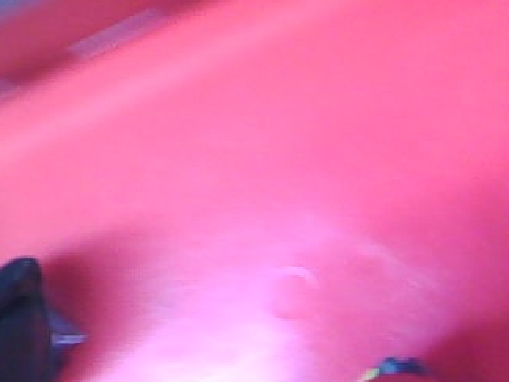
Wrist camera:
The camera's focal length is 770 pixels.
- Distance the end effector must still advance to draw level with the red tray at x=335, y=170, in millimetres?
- 126 millimeters
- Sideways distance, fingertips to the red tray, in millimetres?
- Right: 7 millimeters
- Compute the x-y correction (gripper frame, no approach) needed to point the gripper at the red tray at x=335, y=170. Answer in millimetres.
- Right: 7 millimeters / down: 38 millimeters
